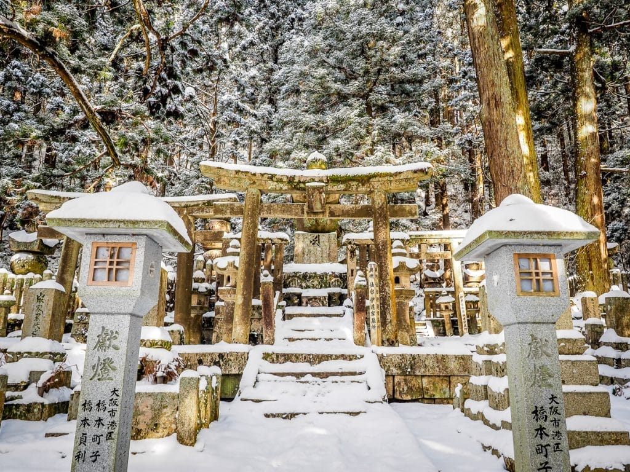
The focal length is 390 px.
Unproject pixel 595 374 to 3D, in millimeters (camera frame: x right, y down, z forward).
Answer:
(3177, 1573, 4406)

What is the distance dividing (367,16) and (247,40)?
6360 mm

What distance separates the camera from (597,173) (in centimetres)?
1048

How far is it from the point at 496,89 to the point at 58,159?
17.1 m

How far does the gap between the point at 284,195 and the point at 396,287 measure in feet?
40.7

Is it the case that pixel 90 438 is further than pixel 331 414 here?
No

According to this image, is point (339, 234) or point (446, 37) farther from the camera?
point (446, 37)

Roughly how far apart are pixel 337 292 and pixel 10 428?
7.60m

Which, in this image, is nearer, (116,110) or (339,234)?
(116,110)

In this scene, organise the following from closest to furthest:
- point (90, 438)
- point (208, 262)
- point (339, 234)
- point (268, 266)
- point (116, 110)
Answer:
point (90, 438)
point (116, 110)
point (268, 266)
point (208, 262)
point (339, 234)

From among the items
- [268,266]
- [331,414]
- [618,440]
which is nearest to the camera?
[618,440]

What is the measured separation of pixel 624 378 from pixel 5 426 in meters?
10.2

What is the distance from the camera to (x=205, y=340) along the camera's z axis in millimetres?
11344

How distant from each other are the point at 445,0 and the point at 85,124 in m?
23.2

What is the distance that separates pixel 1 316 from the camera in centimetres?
948

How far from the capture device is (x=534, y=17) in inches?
482

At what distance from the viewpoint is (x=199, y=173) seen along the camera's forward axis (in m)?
19.0

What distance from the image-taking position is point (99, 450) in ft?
10.2

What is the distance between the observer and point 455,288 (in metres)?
11.1

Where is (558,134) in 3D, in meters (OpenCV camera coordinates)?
(14.40, -6.03, 23.00)

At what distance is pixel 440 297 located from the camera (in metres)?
13.2

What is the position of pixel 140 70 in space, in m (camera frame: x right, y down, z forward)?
(-4.06, -3.86, 9.04)

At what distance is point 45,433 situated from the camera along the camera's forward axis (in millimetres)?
4652
